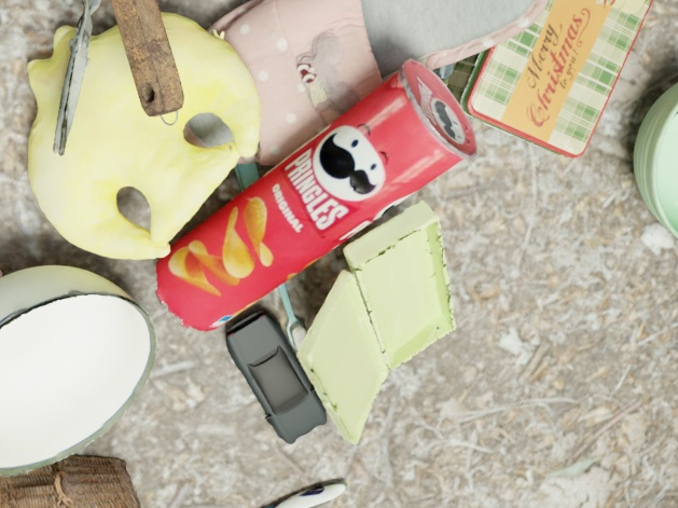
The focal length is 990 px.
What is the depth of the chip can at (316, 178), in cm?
65.3
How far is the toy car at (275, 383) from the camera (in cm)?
75.4
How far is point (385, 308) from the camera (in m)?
0.682
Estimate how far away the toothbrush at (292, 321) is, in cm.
73.6
